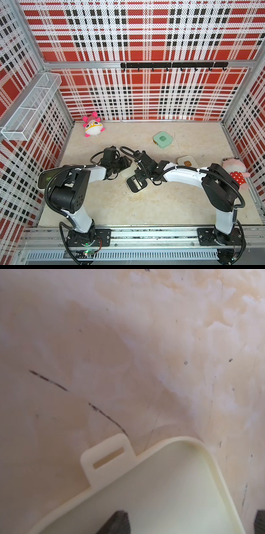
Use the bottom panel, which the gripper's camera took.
If I'm looking through this camera, how far away is the lid at (x=172, y=509)? The lid at (x=172, y=509) sits about 11.5 centimeters away.
depth from camera for the spot at (x=44, y=452) Estimated at 9.5 centimeters.
Which is farther away in this picture, the spot at (x=102, y=294) or the spot at (x=248, y=448)? The spot at (x=248, y=448), by depth.
In this picture, how far from the camera is the spot at (x=3, y=361)? About 9.1 centimeters.
How far apart are the spot at (x=102, y=294) and the lid at (x=172, y=509) in real space, point to point? They're about 10.6 centimeters apart.
Quick one: depth of the spot at (x=72, y=524)? Approximately 9.8 centimeters.
